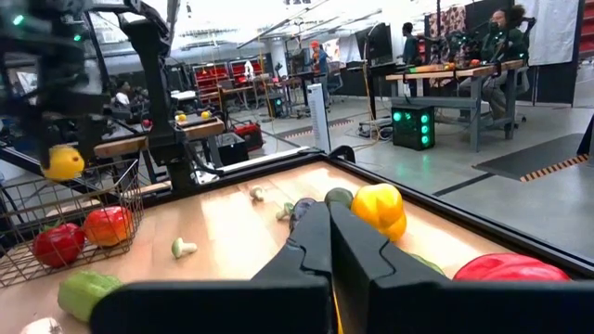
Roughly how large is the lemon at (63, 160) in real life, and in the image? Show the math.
True size ≈ 5.7 cm
Endpoints: (63, 145), (63, 181)
Size in the image = 181 − 145 = 36 px
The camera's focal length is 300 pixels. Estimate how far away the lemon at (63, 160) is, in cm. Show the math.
Distance from the camera = focal length × true size / size in the image = 300 × 5.7 / 36 = 47.5 cm
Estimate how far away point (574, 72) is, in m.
4.046
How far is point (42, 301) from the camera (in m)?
0.412
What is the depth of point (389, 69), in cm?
358.5
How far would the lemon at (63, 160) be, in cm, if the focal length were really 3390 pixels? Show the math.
Distance from the camera = focal length × true size / size in the image = 3390 × 5.7 / 36 = 536.8 cm
